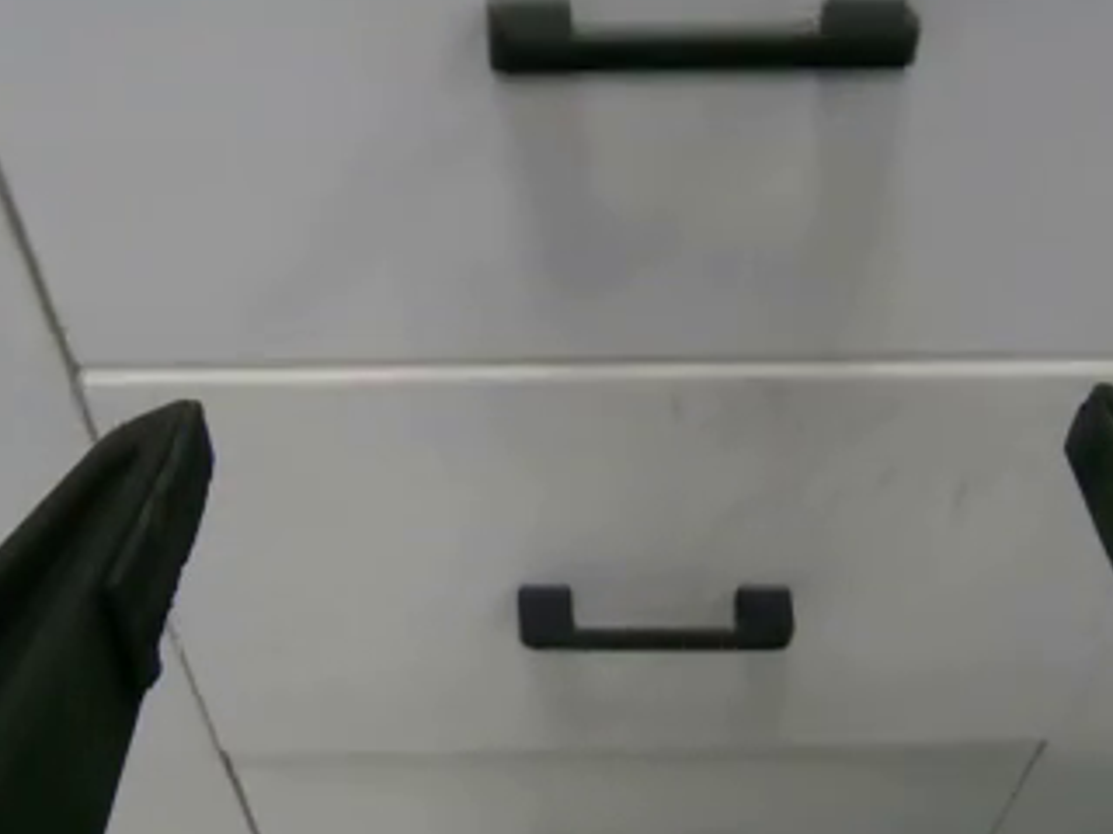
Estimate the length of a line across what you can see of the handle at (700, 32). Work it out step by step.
Actual span ≈ 10.6 cm
Edges: (488, 35), (916, 30)
Apparent span = √((916 − 488)² + (35 − 30)²) = 428 px
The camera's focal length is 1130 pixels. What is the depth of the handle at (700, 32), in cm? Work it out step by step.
Distance from the camera = focal length × actual span / apparent span = 1130 × 10.6 / 428 = 28.0 cm
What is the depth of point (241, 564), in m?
0.420
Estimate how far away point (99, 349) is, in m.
0.356
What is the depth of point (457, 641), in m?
0.448
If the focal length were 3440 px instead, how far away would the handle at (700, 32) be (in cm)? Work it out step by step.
Distance from the camera = focal length × actual span / apparent span = 3440 × 10.6 / 428 = 85.2 cm
